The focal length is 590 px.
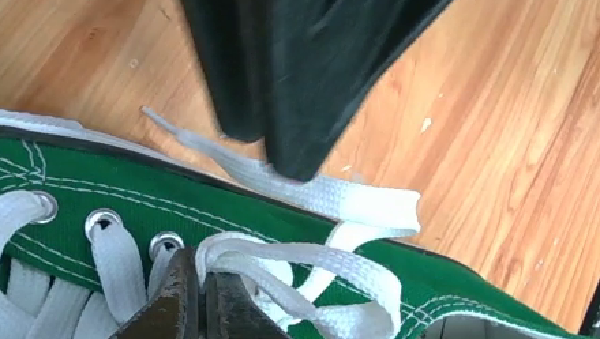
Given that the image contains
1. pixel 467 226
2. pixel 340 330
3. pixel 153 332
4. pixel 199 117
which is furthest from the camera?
pixel 467 226

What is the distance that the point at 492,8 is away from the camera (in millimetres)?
292

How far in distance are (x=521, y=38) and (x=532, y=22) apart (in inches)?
0.49

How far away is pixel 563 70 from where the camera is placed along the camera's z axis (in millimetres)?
318

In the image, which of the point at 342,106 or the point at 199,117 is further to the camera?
the point at 199,117

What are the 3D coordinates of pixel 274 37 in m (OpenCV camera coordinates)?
(-0.005, -0.023, 0.106)

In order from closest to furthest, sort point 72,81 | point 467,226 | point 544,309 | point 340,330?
point 340,330 < point 72,81 < point 467,226 < point 544,309

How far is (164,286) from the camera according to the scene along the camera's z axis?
115mm

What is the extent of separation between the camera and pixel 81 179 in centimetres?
14.7

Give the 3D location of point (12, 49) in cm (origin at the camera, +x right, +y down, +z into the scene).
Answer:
(-8.8, -3.7, 17.1)

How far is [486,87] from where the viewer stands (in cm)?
28.6

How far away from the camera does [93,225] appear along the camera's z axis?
0.459ft

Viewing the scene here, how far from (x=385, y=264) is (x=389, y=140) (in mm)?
88

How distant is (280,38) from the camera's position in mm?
106

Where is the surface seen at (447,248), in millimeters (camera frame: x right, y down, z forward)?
(62, 35, 266)

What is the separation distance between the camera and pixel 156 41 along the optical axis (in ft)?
0.647

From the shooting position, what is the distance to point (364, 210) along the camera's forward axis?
164mm

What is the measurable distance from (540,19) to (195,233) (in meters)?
0.232

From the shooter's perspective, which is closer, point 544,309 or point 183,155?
point 183,155

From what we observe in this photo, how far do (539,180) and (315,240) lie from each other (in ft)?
0.579

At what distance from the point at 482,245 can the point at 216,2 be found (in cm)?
19.4

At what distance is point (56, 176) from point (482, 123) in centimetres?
20.1

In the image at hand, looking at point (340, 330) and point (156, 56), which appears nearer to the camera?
point (340, 330)
